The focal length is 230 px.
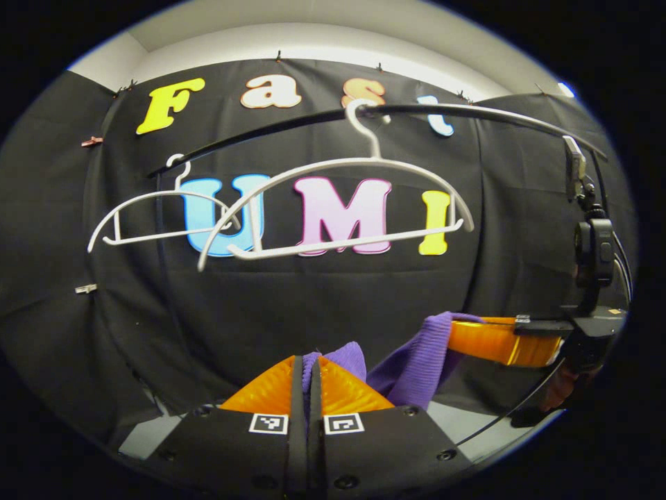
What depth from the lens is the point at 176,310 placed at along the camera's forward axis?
65.6 centimetres

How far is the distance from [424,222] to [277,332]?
0.735 meters

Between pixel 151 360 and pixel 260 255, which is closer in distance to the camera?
pixel 260 255

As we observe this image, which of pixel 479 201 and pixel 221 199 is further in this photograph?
pixel 479 201

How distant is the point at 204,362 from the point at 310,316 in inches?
21.04

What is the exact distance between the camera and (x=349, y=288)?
2.569ft

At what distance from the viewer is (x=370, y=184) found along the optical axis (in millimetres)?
731

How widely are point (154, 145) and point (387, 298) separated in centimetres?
114.7

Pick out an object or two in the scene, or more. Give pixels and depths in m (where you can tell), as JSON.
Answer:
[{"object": "purple garment", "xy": [410, 357]}, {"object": "bare white hanger", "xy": [347, 201]}, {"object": "black rail", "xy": [417, 109], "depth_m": 0.193}]

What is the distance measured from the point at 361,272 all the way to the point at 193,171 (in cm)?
73.0

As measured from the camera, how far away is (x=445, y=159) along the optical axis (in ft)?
2.696

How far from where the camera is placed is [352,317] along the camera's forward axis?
2.662 feet

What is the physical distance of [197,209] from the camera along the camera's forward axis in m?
0.637

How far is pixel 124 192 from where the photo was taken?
54.8 centimetres

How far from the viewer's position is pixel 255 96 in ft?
2.062

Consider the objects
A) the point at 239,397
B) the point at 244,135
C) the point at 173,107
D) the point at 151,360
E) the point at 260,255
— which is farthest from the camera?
the point at 151,360

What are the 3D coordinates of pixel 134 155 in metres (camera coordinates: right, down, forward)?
(-0.757, -0.434, 0.529)

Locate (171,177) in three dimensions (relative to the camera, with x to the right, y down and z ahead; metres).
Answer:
(-0.566, -0.302, 0.600)
